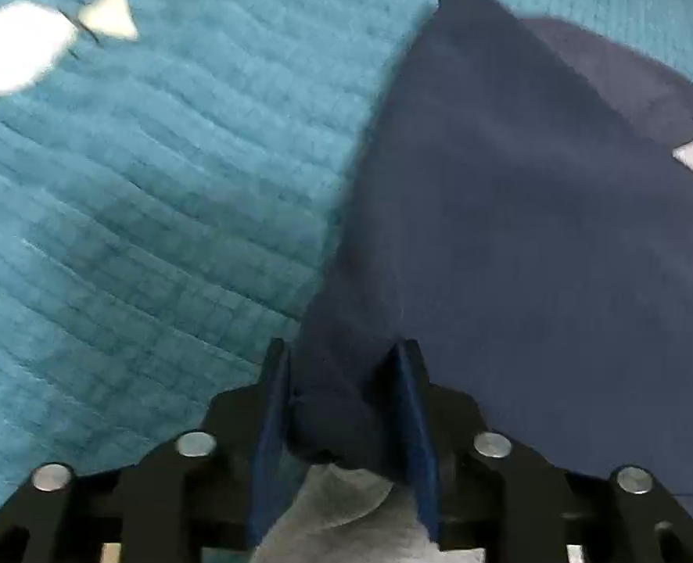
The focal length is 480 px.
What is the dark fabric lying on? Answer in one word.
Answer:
Quilt
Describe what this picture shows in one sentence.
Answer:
A black two-fingered gripper is holding a piece of dark navy fabric over a teal quilted bed cover.
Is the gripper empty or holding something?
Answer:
Holding something
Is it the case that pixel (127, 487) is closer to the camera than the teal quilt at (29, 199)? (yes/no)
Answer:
Yes
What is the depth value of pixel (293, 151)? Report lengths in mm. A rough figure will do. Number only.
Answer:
164
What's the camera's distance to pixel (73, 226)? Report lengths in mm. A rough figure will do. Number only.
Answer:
145
